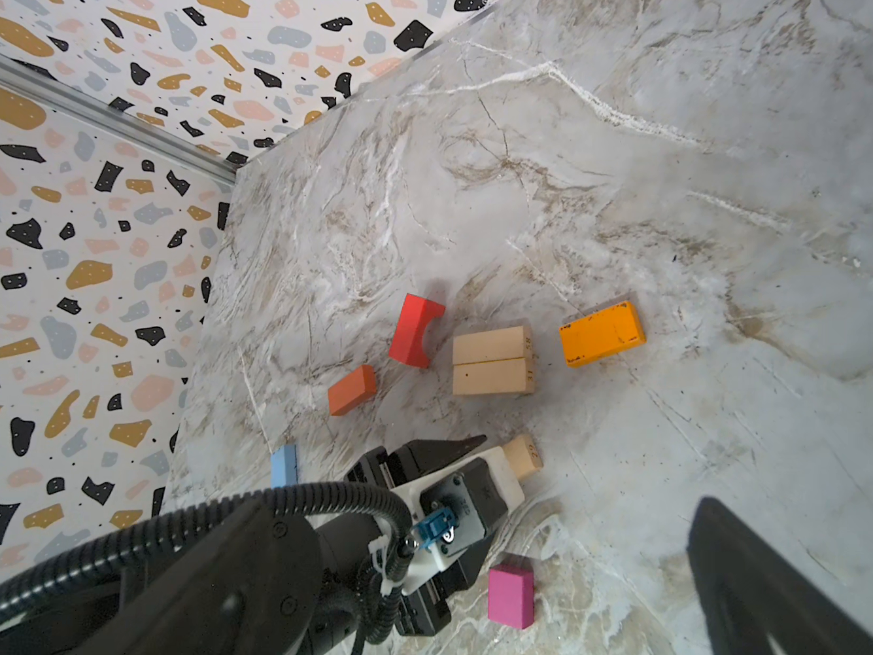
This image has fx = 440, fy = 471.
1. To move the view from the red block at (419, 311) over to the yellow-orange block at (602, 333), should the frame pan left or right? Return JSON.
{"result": "right"}
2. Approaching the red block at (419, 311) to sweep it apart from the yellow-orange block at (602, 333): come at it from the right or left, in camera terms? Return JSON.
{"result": "right"}
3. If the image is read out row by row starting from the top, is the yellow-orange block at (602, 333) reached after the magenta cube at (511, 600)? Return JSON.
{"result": "no"}
